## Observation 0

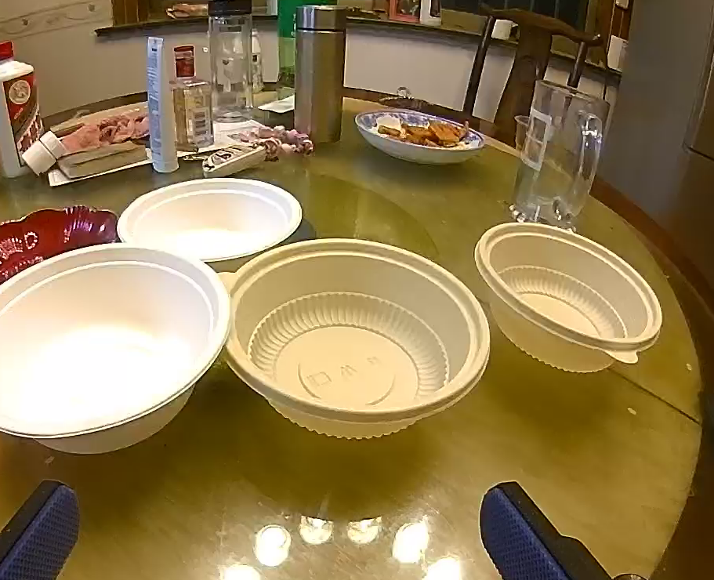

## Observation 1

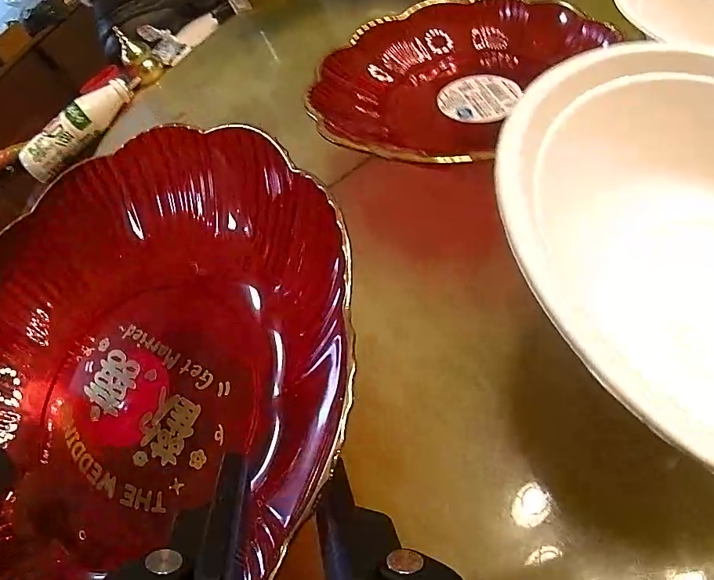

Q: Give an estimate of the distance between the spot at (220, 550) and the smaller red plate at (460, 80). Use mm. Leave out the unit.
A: 242
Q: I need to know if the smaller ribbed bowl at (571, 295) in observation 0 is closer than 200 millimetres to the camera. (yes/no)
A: no
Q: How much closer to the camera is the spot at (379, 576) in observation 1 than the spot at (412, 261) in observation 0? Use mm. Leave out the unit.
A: 236
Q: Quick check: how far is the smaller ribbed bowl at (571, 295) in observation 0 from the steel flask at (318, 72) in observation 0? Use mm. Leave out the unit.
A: 422
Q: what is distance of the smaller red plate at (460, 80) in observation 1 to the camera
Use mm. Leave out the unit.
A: 238
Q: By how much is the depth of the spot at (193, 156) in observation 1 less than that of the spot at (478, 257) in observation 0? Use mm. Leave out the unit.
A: 149
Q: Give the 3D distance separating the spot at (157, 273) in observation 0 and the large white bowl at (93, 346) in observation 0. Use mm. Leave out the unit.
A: 62
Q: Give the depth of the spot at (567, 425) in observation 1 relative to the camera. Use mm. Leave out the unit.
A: 157
